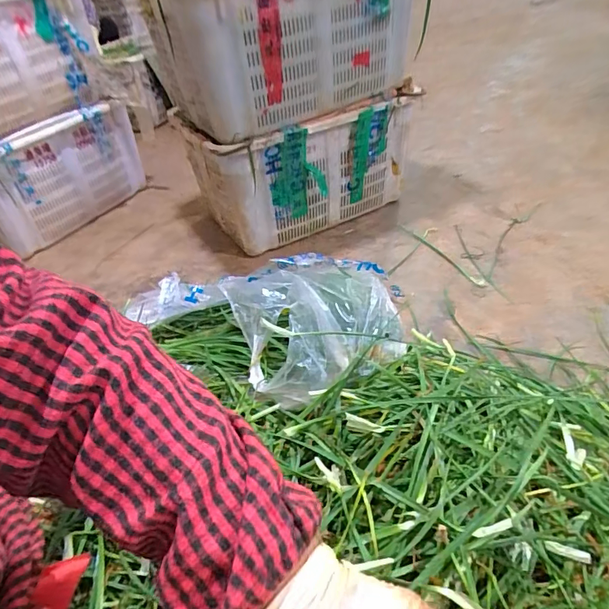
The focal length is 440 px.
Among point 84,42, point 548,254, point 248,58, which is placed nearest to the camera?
point 248,58

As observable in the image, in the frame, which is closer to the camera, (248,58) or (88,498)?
(88,498)

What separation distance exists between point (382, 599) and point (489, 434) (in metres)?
0.45

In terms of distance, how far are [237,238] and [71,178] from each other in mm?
659

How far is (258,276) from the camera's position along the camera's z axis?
92.8 cm

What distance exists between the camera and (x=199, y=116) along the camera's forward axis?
3.820 feet

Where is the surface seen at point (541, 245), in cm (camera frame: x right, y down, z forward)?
(68.6, -17.0, 128.3)

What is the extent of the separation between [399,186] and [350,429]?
1058 mm

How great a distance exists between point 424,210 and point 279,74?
26.89 inches

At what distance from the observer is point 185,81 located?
1094mm

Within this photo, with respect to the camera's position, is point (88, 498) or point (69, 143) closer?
point (88, 498)

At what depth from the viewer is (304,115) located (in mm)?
1184

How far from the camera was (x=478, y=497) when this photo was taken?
57.5 cm

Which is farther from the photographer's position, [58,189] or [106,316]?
[58,189]

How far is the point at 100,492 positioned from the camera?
0.792 ft

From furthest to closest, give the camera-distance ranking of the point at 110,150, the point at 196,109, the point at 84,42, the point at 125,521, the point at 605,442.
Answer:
the point at 110,150, the point at 84,42, the point at 196,109, the point at 605,442, the point at 125,521

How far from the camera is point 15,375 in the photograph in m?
0.23

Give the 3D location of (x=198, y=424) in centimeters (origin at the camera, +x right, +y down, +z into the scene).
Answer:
(-6.3, 7.2, 26.4)

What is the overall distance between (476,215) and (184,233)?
0.99 meters

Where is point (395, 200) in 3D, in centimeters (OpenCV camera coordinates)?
(31.2, -35.3, 151.4)

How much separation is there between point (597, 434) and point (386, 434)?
1.343 feet

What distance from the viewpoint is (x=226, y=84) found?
1.04 meters

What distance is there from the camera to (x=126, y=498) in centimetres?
24.5
